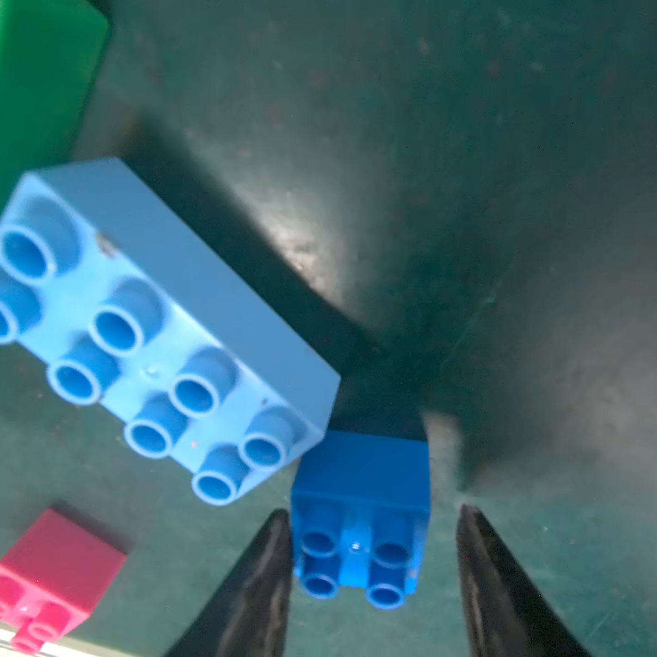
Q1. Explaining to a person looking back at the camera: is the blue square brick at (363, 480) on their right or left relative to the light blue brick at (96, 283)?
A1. Left.

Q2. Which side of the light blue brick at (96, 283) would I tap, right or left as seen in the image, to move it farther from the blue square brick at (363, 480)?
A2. Right.

